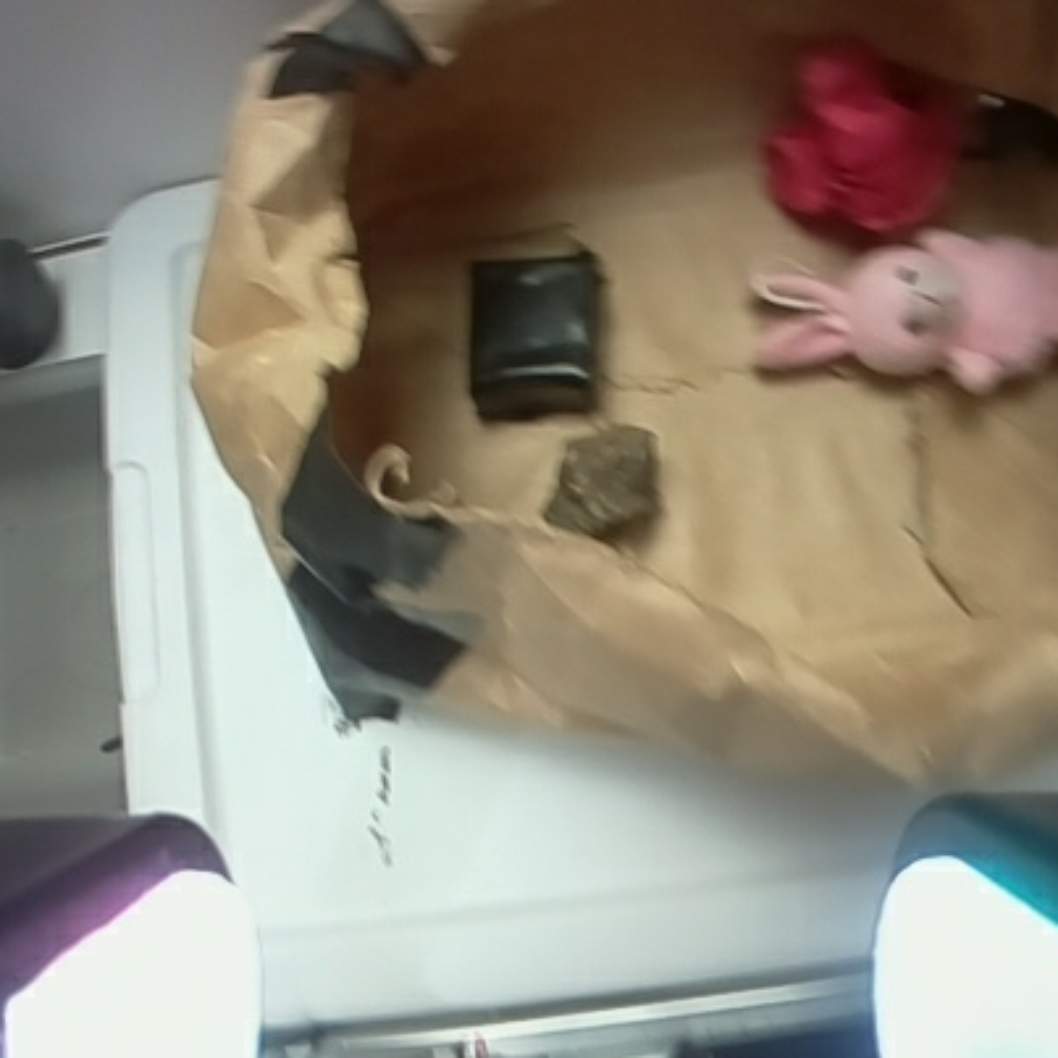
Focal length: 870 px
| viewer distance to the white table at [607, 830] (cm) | 26.8 |
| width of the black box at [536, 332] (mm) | 42 |
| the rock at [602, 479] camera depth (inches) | 10.1 |
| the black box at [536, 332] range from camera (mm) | 271 |
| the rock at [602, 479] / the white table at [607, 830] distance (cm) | 10.9 |
